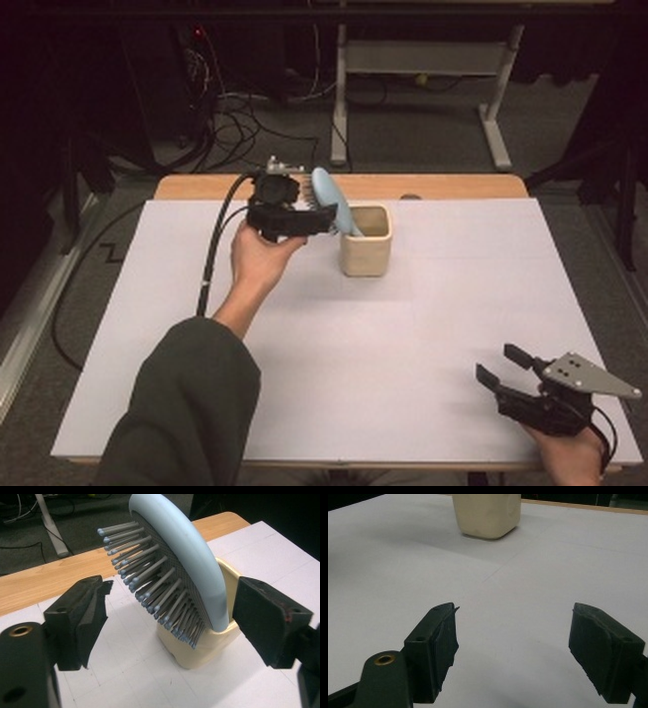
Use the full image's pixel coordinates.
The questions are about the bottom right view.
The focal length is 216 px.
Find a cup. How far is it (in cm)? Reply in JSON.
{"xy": [487, 513], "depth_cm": 28.1}
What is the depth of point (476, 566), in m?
0.260
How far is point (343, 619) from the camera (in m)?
0.202
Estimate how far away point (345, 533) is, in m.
0.381
